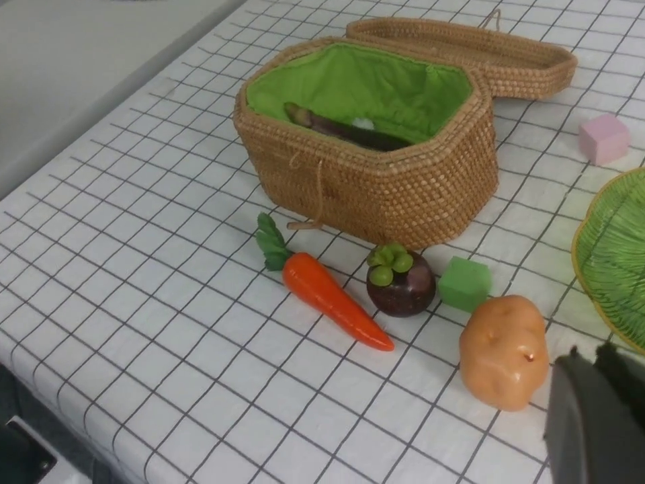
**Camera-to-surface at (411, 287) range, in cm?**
53.5 centimetres

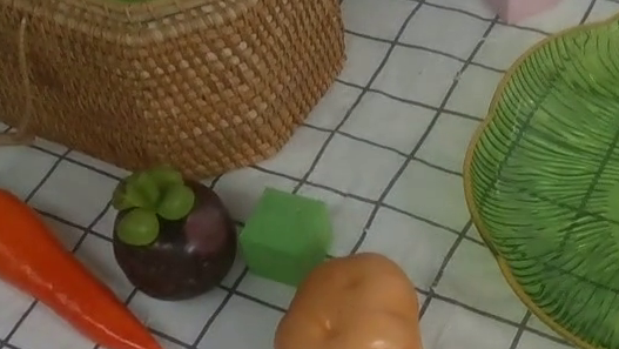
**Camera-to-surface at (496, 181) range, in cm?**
56.7 centimetres

